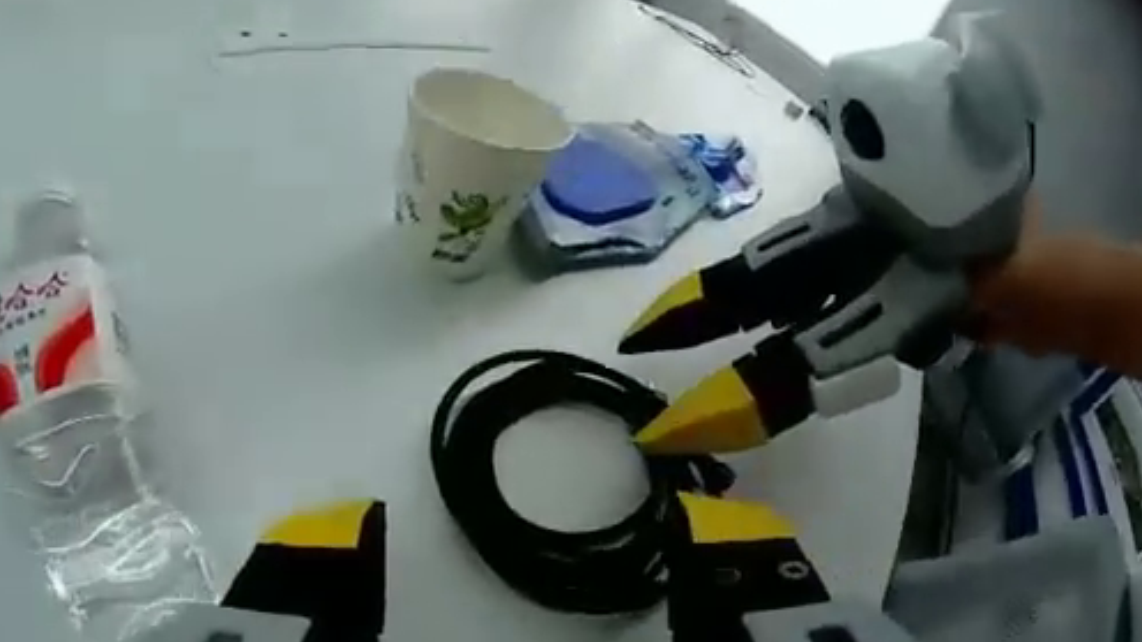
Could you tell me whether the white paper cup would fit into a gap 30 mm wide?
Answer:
no
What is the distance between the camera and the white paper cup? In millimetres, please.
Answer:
about 168 mm
